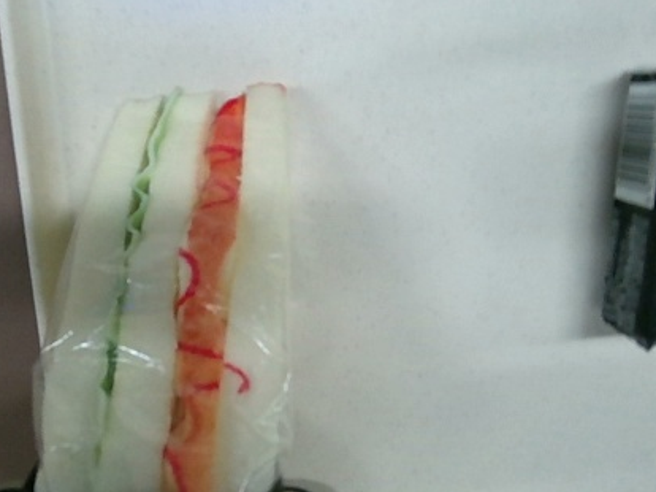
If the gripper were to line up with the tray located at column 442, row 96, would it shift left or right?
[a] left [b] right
b
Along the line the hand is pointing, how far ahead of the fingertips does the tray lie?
29 mm
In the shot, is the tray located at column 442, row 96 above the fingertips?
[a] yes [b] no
a
